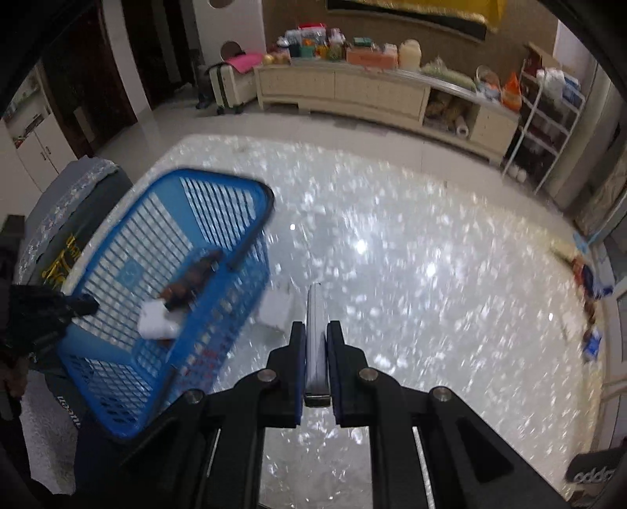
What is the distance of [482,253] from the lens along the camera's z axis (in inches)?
13.49

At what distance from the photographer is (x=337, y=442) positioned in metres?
0.223

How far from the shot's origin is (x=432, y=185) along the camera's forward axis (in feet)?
1.394

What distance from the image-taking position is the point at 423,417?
6.0 centimetres

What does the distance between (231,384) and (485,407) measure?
0.336 metres

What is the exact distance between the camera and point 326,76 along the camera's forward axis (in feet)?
3.905

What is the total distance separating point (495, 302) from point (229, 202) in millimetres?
406

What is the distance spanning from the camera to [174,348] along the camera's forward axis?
150mm

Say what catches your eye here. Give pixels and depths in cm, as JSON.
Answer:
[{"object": "table", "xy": [412, 274], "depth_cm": 32.8}, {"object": "basket", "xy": [129, 313], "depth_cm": 26.4}]

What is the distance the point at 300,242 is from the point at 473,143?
156.1 cm

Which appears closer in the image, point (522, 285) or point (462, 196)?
point (522, 285)

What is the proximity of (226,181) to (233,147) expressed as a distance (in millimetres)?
354

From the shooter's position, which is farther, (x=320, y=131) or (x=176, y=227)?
(x=320, y=131)

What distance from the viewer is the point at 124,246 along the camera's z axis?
0.235m

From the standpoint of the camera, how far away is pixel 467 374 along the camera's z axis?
0.251 meters

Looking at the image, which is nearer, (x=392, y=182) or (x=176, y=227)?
(x=176, y=227)

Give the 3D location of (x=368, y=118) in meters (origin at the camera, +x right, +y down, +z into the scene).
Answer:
(0.349, -0.999, 1.380)

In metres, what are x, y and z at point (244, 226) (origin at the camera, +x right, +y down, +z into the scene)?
(-0.089, -0.051, 0.287)
